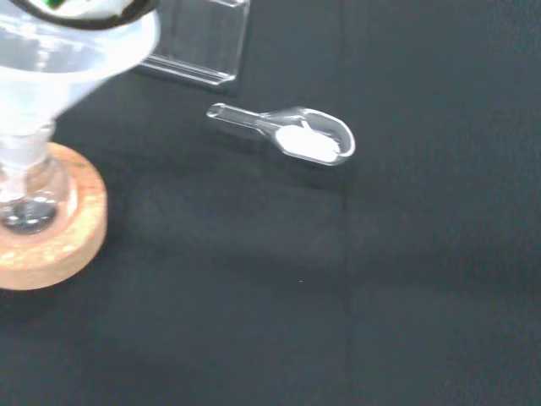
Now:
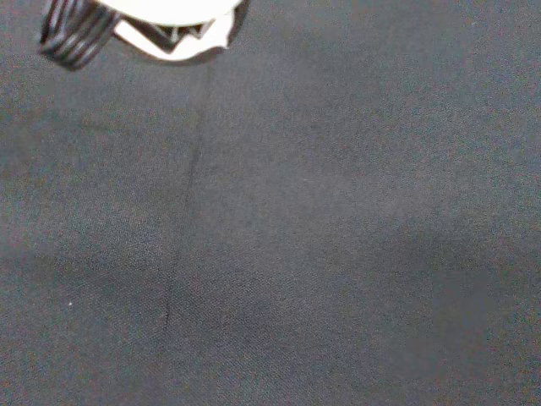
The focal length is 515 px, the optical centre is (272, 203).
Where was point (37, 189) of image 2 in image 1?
[268, 219]
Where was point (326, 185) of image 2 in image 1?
[416, 216]
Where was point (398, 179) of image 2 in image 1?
[455, 212]
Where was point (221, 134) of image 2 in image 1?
[355, 186]
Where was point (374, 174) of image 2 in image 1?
[441, 209]
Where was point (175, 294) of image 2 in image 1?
[346, 277]
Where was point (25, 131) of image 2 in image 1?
[255, 186]
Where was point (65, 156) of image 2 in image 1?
[277, 200]
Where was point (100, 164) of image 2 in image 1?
[295, 205]
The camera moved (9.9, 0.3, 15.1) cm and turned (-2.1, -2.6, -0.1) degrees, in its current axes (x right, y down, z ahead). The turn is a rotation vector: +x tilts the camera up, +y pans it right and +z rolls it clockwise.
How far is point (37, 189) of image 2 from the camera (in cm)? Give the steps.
Match in image 1: (268, 219)
Lens distortion: small
Corrected for the turn = (268, 219) rotated by (2.1, 2.6, 0.1) degrees = (291, 200)
Shift in x = 291 − 37 = 254 px
Pixels from centre = 291 − 272 = 19 px
Depth = (focal length × move right − pixels from centre × move ahead) ÷ shift = (515 × 9.9 − 19 × 15.1) ÷ 254 = (5098.5 − 286.9) ÷ 254 = 4811.6 ÷ 254 = 18.9 cm
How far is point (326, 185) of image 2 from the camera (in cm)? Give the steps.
Match in image 1: (416, 216)
Lens distortion: small
Corrected for the turn = (416, 216) rotated by (2.1, 2.6, 0.1) degrees = (441, 197)
Shift in x = 441 − 326 = 115 px
Pixels from centre = 441 − 272 = 169 px
Depth = (focal length × move right − pixels from centre × move ahead) ÷ shift = (515 × 9.9 − 169 × 15.1) ÷ 115 = (5098.5 − 2551.9) ÷ 115 = 2546.6 ÷ 115 = 22.1 cm
